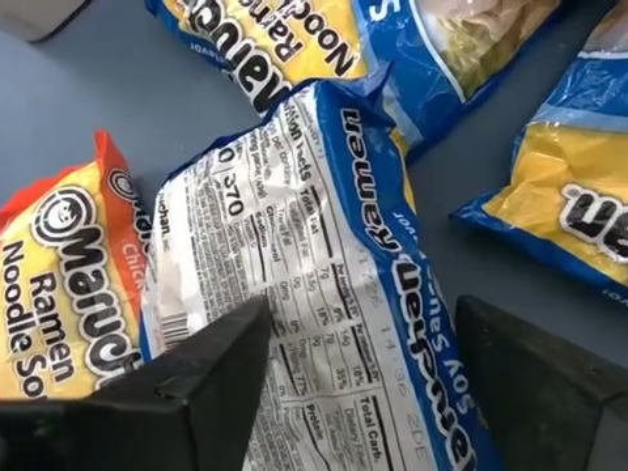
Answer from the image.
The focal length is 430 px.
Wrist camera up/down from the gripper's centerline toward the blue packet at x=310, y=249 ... up
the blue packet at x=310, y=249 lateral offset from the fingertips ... left by 1.4 cm
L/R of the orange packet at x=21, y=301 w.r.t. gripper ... left
